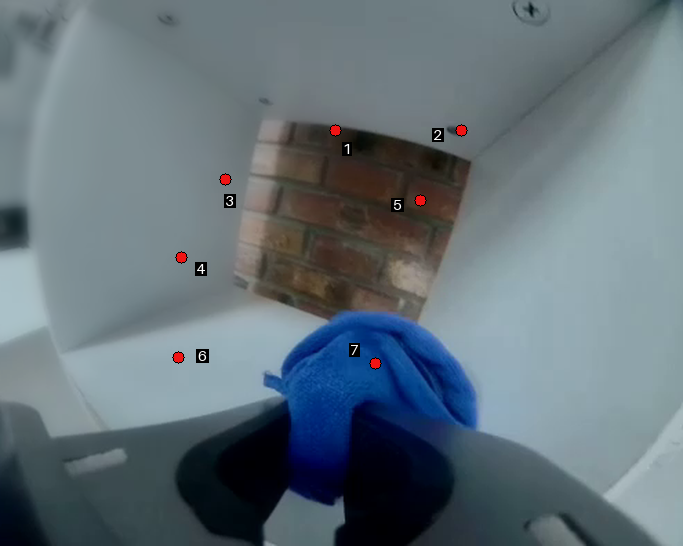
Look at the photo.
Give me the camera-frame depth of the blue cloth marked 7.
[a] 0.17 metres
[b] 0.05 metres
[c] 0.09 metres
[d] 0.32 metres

[c] 0.09 metres

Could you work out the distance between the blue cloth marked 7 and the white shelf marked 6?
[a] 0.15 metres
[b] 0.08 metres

[a] 0.15 metres

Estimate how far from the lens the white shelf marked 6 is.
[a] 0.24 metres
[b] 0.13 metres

[b] 0.13 metres

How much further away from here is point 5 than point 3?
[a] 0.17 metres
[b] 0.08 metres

[b] 0.08 metres

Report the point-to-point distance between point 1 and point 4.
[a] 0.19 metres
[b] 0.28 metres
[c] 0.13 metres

[b] 0.28 metres

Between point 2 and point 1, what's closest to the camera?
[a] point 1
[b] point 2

[b] point 2

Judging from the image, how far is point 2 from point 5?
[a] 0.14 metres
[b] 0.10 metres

[a] 0.14 metres

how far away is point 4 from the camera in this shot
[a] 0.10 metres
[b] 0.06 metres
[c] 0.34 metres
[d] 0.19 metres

[d] 0.19 metres

